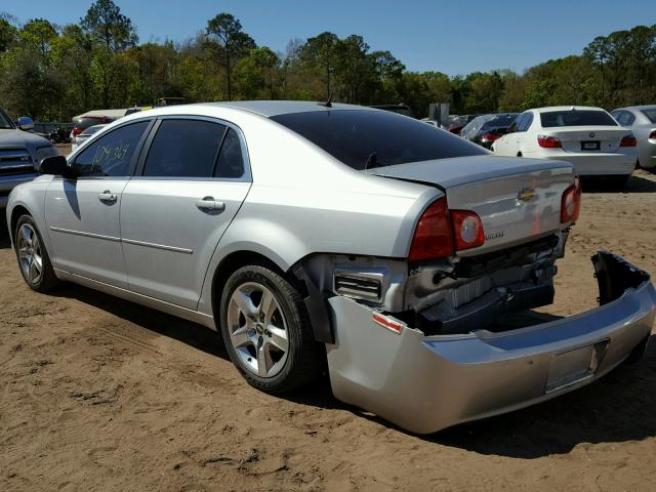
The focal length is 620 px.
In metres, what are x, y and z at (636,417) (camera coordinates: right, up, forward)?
(1.54, -0.86, 3.08)

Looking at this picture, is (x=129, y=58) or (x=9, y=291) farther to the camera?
(x=129, y=58)

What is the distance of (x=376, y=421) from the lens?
311 centimetres

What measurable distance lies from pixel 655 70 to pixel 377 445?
84319mm

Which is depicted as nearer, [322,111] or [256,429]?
[256,429]

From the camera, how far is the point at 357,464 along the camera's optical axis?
2742 mm

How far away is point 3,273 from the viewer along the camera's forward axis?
6.42m

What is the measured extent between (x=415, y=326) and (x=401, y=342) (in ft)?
0.48

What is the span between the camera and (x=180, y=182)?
380cm

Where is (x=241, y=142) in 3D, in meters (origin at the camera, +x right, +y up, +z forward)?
(-0.50, 0.60, 3.58)

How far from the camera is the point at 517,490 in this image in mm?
2512

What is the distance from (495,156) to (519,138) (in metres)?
8.77

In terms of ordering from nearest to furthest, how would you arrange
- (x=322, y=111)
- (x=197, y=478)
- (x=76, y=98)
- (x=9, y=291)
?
1. (x=197, y=478)
2. (x=322, y=111)
3. (x=9, y=291)
4. (x=76, y=98)

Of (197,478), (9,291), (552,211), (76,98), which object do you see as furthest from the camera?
(76,98)

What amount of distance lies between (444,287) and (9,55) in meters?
67.8

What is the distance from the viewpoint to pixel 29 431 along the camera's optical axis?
3.13m

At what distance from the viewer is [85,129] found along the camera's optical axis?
2291 cm

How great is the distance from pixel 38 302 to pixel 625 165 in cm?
976

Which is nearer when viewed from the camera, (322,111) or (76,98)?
(322,111)

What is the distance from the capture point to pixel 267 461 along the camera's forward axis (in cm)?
280

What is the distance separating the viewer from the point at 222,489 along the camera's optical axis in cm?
260

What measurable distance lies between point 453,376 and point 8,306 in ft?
13.6

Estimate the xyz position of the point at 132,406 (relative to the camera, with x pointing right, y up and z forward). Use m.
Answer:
(-1.07, -0.88, 3.37)
